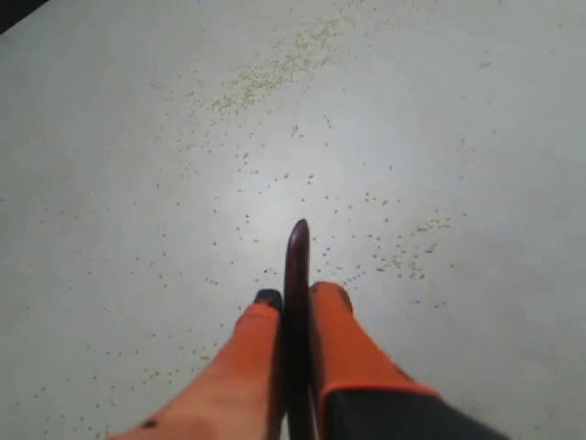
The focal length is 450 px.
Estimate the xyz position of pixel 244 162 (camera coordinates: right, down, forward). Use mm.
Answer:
(-31, -25, 296)

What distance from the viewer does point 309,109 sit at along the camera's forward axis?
303 mm

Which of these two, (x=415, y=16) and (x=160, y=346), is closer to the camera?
(x=160, y=346)

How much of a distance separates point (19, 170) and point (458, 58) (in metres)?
0.349

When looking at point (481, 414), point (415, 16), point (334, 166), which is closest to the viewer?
point (481, 414)

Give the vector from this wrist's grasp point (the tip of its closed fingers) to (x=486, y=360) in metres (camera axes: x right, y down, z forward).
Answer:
(0.078, 0.032, 0.067)

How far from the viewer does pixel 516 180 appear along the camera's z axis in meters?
0.226

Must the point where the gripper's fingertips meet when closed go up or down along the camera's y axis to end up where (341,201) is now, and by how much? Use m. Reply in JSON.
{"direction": "up", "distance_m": 0.033}

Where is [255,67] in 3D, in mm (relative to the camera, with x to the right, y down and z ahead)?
(-28, -102, 349)

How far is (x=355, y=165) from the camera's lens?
26.5cm

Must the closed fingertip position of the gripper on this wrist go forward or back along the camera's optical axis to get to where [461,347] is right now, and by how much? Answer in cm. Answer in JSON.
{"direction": "forward", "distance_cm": 7.2}

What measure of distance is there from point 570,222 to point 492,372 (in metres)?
0.078

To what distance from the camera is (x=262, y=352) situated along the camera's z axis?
0.084 meters

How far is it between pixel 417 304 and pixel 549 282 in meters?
0.056

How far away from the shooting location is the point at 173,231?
0.284m

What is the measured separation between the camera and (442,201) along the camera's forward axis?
0.233 m

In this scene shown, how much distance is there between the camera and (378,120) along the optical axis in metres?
0.278

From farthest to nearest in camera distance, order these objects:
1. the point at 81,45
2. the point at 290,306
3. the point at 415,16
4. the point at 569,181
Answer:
1. the point at 81,45
2. the point at 415,16
3. the point at 569,181
4. the point at 290,306

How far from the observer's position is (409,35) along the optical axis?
31.1 centimetres

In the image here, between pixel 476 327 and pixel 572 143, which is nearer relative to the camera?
pixel 476 327

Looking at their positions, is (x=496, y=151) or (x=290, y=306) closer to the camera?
(x=290, y=306)

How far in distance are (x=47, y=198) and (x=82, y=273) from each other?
0.089 m

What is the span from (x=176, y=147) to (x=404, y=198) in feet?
0.566

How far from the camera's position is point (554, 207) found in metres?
0.212

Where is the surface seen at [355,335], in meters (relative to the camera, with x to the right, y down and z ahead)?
(0.013, 0.027, 0.091)

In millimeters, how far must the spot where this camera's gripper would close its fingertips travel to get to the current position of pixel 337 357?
40

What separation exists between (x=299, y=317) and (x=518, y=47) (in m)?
0.248
